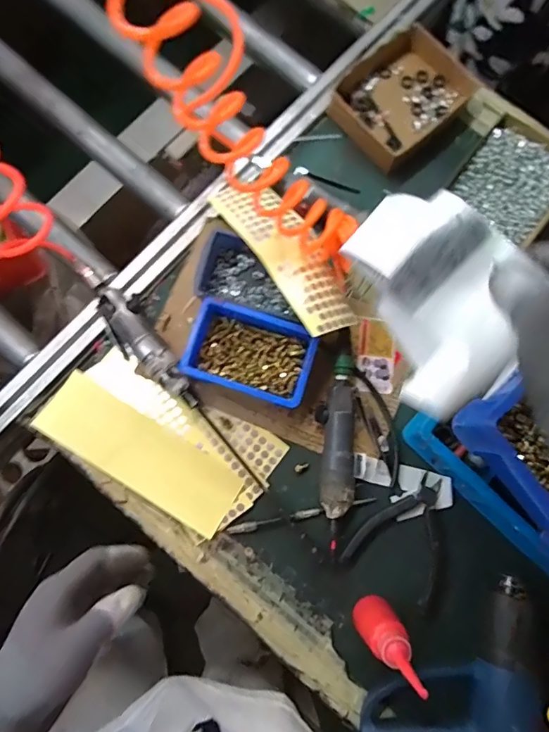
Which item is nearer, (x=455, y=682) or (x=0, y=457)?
(x=455, y=682)

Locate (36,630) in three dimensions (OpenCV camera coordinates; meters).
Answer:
(-0.173, 0.192, 0.342)

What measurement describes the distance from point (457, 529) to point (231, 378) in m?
0.332

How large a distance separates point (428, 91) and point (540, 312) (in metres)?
0.564

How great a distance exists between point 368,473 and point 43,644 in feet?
1.239

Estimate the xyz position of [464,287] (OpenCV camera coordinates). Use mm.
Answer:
(124, -51, 305)

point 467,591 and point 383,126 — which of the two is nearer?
point 467,591

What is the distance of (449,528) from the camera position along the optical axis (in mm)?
575

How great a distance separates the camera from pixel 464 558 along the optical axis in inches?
22.46

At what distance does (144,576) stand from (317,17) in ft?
3.782

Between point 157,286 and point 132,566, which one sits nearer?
point 132,566

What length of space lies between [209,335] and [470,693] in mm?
506

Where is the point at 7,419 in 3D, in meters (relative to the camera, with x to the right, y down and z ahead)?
(-0.349, 0.069, 0.615)

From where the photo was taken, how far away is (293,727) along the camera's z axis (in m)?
0.506

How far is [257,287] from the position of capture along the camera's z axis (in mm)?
621

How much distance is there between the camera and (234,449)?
597 millimetres

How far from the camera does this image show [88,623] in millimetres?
341

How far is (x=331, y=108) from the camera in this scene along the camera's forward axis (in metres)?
0.675

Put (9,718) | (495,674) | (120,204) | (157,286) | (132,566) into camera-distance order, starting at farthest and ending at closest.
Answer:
(120,204) > (157,286) > (495,674) > (132,566) > (9,718)

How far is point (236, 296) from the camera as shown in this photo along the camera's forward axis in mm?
609

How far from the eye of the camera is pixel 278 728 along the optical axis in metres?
0.501

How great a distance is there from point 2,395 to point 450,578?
24.11 inches

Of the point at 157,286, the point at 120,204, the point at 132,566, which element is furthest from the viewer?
the point at 120,204
